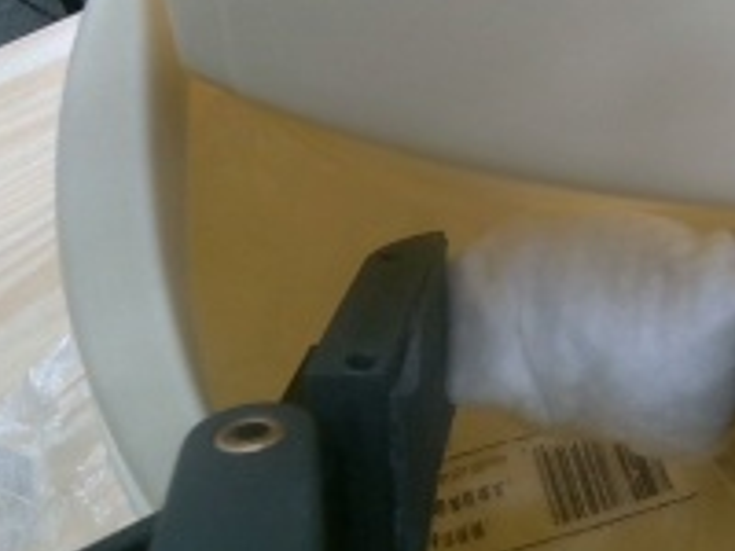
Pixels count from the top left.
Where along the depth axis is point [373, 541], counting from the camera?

The depth of point [373, 541] is 7.7 centimetres.

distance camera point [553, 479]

Point [553, 479] appears at a camera distance of 21.5 centimetres.

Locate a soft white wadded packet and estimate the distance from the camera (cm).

[608, 332], 8.9 centimetres

